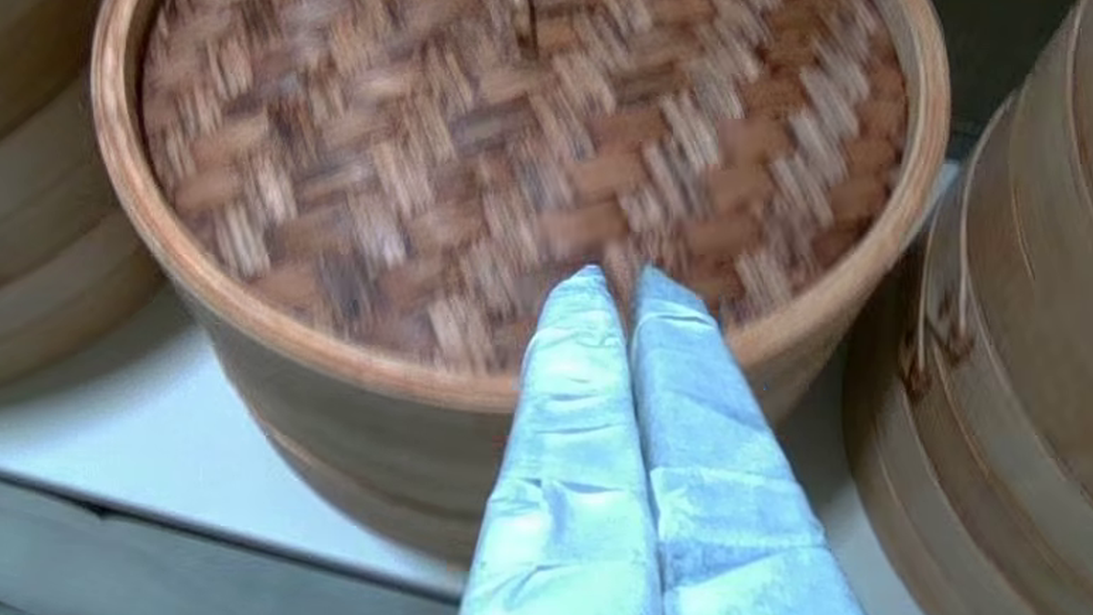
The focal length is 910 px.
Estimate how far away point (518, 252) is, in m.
0.258
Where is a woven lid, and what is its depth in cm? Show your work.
Location: (521, 51)
Edges: (153, 161), (880, 15)
Span in pixels = √((880 − 153)² + (161 − 15)²) = 742 px
Actual span ≈ 24.4 cm
Distance = focal length × actual span / span in pixels = 910 × 24.4 / 742 = 29.9 cm
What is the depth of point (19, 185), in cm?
33.4
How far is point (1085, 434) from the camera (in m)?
0.257
